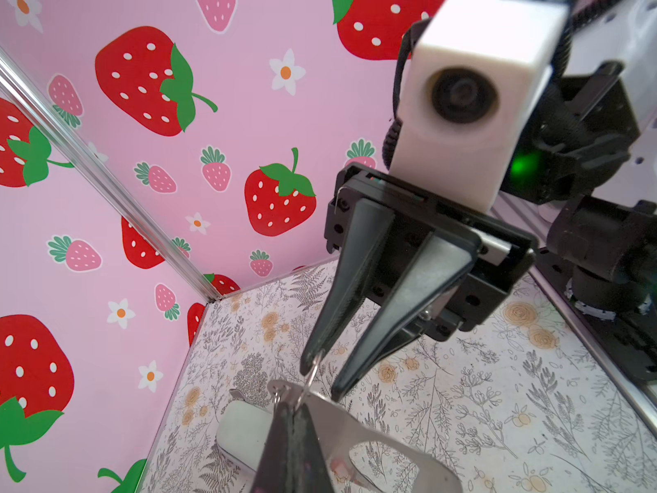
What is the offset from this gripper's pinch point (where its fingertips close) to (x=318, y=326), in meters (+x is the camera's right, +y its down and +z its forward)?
(0.008, -0.023, 0.024)

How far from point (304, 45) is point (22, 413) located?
714mm

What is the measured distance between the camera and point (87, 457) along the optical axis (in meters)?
0.411

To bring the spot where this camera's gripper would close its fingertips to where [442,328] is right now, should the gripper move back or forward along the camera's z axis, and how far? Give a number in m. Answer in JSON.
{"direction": "forward", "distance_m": 0.074}

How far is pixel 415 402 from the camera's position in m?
0.390

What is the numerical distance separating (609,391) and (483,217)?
0.334 meters

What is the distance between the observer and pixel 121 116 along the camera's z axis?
526mm

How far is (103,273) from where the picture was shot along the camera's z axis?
537mm

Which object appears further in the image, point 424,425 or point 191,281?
point 191,281

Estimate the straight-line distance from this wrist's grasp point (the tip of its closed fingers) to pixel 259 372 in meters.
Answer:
0.486

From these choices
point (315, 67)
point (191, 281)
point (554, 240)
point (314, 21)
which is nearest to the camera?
point (554, 240)

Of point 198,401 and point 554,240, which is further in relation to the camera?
point 198,401

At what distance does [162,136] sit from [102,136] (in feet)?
0.446

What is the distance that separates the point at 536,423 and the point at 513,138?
1.180 feet

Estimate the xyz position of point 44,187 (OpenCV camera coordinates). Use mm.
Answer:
(-560, -111, 480)

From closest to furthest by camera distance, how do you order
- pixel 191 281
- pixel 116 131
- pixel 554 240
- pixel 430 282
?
pixel 430 282 → pixel 554 240 → pixel 116 131 → pixel 191 281

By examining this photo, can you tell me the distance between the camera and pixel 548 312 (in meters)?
0.414

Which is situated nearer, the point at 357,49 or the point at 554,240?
the point at 554,240

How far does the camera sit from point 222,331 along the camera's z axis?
2.159ft

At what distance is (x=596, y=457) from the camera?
0.300 m

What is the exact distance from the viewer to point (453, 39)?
0.295 ft

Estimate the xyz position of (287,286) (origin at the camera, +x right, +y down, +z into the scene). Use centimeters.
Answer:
(-10.6, 9.7, 67.6)

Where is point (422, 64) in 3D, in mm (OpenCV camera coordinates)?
(29, -55, 97)

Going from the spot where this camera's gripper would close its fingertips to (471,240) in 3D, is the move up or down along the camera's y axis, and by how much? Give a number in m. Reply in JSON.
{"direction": "up", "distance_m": 0.057}

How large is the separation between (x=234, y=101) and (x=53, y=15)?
0.321m

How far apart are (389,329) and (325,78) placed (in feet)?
1.668

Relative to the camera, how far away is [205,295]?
798mm
